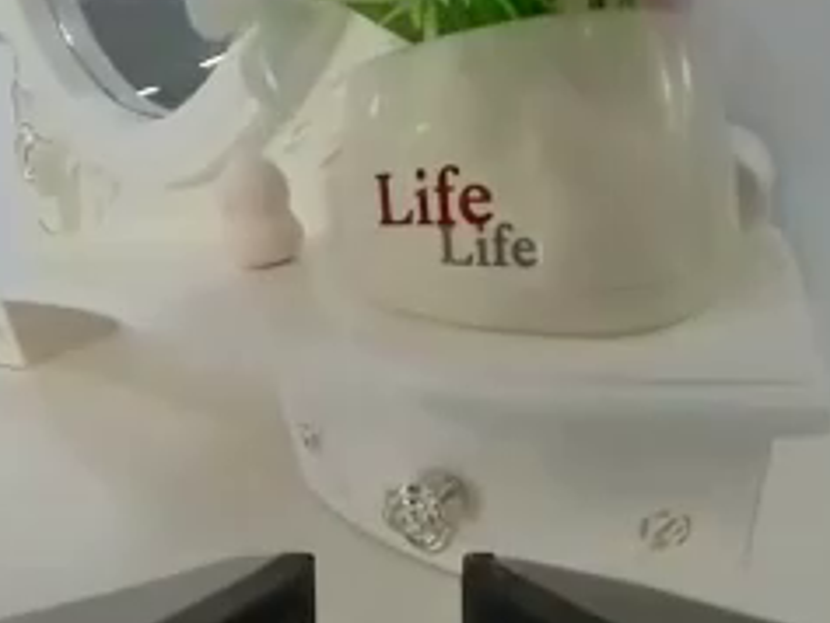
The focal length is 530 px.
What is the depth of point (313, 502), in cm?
22.4
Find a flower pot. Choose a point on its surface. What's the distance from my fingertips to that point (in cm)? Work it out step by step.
Where the fingertips would meet: pixel (357, 556), depth ≈ 10.7 cm
Flower pot: pixel (534, 173), depth ≈ 11.4 cm
Forward = object depth - fingertip depth = 11.4 - 10.7 = 0.7 cm
Right of the fingertips ≈ 3.9 cm
Down from the fingertips ≈ -8.3 cm
Total distance = √(forward² + right² + down²) = √(0.7² + 3.9² + (-8.3)²) = 9.2 cm
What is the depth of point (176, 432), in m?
0.30
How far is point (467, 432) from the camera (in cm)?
13.9
